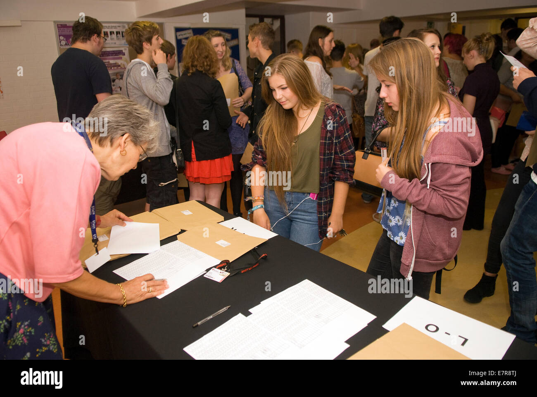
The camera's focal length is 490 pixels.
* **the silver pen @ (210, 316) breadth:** 0.01 m
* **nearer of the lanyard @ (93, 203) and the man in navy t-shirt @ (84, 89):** the lanyard
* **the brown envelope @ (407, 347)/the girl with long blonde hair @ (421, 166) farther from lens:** the girl with long blonde hair
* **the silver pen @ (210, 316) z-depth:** 1.37 m
